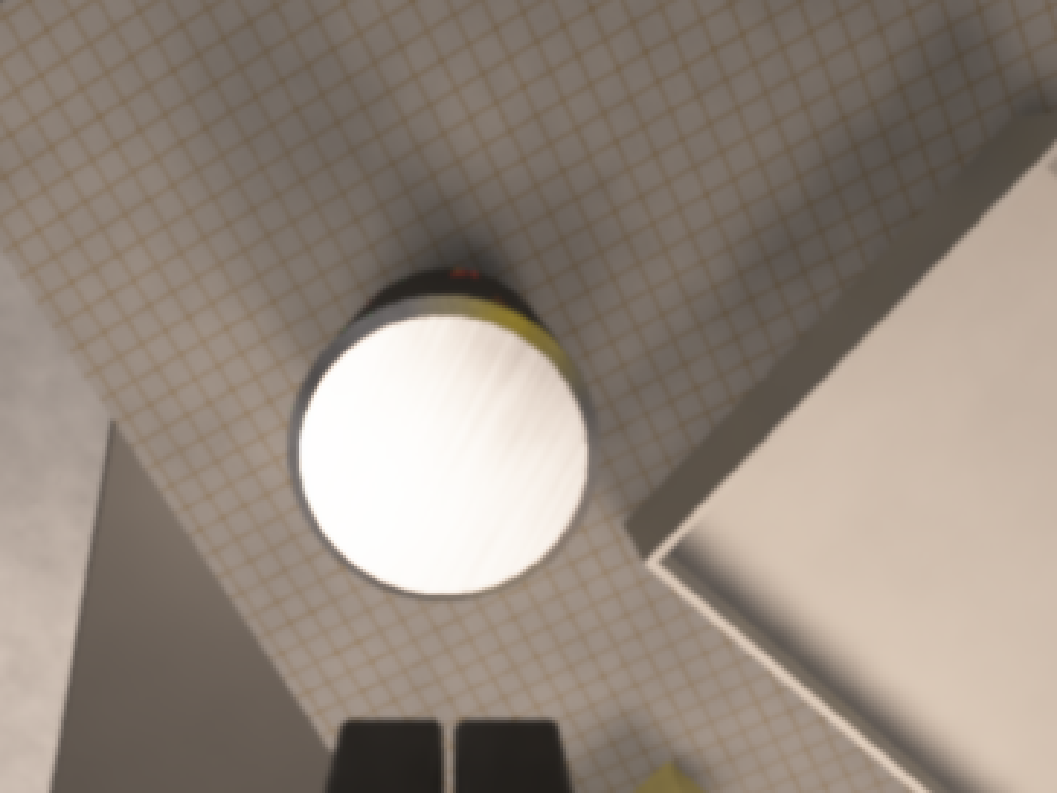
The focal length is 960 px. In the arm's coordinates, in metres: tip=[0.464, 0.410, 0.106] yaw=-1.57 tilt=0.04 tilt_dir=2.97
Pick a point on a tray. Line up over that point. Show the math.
Tray: pixel (982, 521)
Spot straight below the gripper: (451, 494)
Error right in the picture ≈ 0.186 m
Error up in the picture ≈ -0.043 m
Picture right, in the arm's axes = (cos(yaw), sin(yaw)) = (cos(-1.57), sin(-1.57)) = (0.001, -1.000)
Picture up, in the arm's axes = (-sin(yaw), cos(yaw)) = (1.000, 0.001)
Move = error right * picture right + error up * picture up = 0.186 * (0.001, -1.000) + (-0.043) * (1.000, 0.001) = (-0.043, -0.186) m
Goal = tip + move = (0.464, 0.410) + (-0.043, -0.186) = (0.421, 0.224) m
Distance to move = sqrt((-0.043)^2 + (-0.186)^2) = 0.191 m
Lined up already (within 0.02 m)? 0.191 >= 0.02, so no
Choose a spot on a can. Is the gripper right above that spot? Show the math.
Can: pixel (445, 440)
Spot straight below the gripper: (451, 494)
Error right in the picture ≈ -0.001 m
Error up in the picture ≈ 0.013 m
Picture right, in the arm's axes = (cos(yaw), sin(yaw)) = (cos(-1.57), sin(-1.57)) = (0.001, -1.000)
Picture up, in the arm's axes = (-sin(yaw), cos(yaw)) = (1.000, 0.001)
Move = error right * picture right + error up * picture up = -0.001 * (0.001, -1.000) + 0.013 * (1.000, 0.001) = (0.013, 0.001) m
Goal = tip + move = (0.464, 0.410) + (0.013, 0.001) = (0.477, 0.411) m
Distance to move = sqrt(0.013^2 + 0.001^2) = 0.013 m
Lined up (within 0.02 m)? 0.013 < 0.02, so yes
